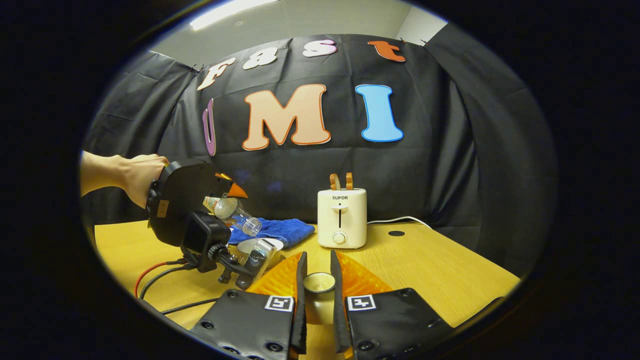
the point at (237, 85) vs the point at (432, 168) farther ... the point at (237, 85)
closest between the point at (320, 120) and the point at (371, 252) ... the point at (371, 252)
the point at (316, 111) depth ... 57.0 cm
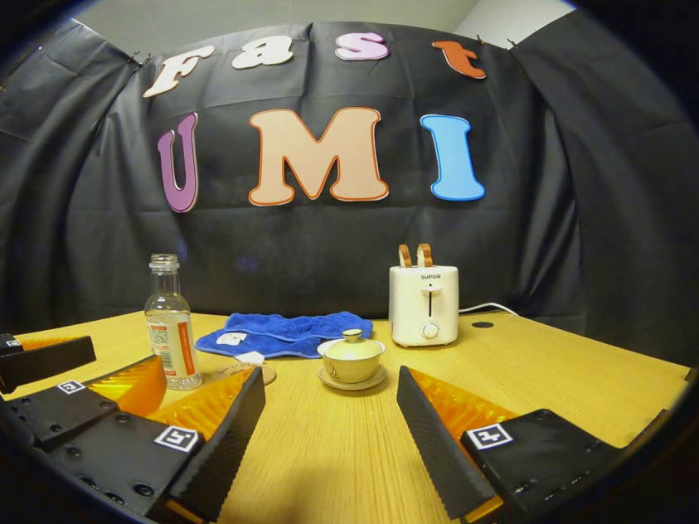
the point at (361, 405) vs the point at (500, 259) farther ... the point at (500, 259)
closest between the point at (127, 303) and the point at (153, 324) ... the point at (153, 324)
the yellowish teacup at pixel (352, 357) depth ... 30.3 cm
